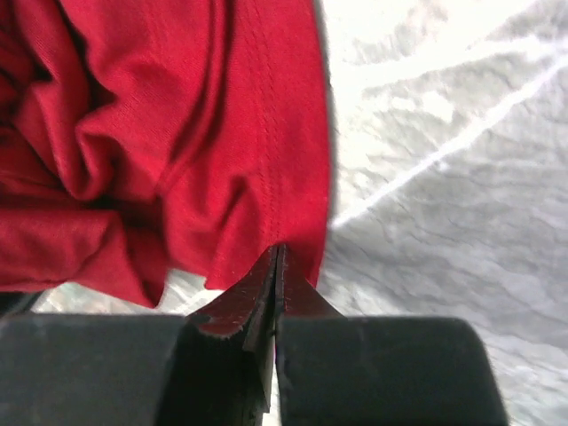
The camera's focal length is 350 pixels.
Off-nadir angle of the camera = 42°
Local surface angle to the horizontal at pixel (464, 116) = 0°
